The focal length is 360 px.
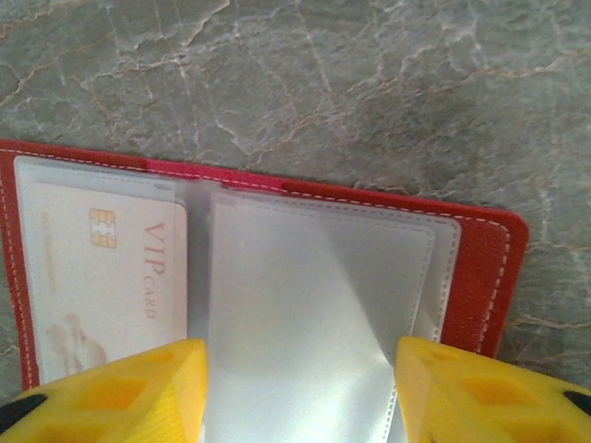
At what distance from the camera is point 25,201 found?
0.394ft

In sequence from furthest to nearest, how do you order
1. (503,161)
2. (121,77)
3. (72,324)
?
(72,324) > (121,77) > (503,161)

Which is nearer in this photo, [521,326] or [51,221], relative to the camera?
[521,326]

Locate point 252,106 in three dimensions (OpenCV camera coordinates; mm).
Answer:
(-12, -29, 95)

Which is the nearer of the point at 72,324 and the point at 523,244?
the point at 523,244

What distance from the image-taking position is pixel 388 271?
9.3 cm

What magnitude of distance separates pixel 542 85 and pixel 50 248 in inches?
5.85

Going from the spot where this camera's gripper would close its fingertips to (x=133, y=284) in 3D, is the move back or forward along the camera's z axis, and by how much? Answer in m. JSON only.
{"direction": "forward", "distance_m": 0.022}

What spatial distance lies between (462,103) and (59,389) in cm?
10.1

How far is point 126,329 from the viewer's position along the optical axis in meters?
0.120

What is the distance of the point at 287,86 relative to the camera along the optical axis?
0.091 metres

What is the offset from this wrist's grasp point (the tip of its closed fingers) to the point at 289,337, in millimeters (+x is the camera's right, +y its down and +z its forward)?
(-3, -1, 11)

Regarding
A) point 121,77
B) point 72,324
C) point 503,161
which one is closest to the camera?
point 503,161

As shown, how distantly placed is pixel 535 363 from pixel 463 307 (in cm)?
2.3

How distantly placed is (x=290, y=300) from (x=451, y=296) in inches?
1.66

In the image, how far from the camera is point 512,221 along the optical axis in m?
0.084

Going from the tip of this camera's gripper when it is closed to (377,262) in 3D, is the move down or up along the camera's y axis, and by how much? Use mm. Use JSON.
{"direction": "up", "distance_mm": 24}

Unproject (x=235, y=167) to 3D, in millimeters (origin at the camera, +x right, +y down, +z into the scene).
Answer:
(-18, -14, 100)

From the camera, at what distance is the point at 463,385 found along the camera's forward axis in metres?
0.069

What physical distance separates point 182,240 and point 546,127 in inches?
3.80

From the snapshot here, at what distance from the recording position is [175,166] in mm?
105

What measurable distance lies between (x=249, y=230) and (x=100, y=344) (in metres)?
0.074

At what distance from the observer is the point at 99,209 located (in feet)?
0.370

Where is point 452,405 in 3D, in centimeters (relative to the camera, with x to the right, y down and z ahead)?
(2.6, 3.2, 6.0)

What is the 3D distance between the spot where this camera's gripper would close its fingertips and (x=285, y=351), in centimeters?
1.4

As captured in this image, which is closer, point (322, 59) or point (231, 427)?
point (322, 59)

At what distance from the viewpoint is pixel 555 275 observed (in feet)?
0.275
